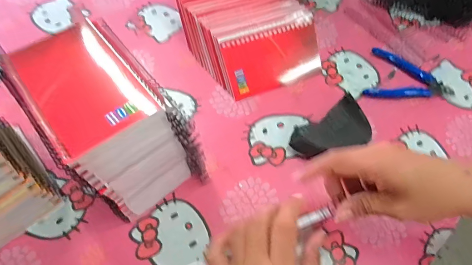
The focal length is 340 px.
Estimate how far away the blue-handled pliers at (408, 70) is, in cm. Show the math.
Edge pixels: (372, 48), (452, 95)
Actual span across the line of sight ≈ 12.9 cm
Apparent span = √((452 − 372)² + (95 − 48)²) = 93 px
Depth = focal length × actual span ÷ apparent span = 340 × 12.9 ÷ 93 = 47.2 cm
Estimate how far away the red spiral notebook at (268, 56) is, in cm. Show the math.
Edge pixels: (222, 73), (317, 43)
Actual span across the line of sight ≈ 13.3 cm
Apparent span = √((317 − 222)² + (73 − 43)²) = 100 px
Depth = focal length × actual span ÷ apparent span = 340 × 13.3 ÷ 100 = 45.2 cm
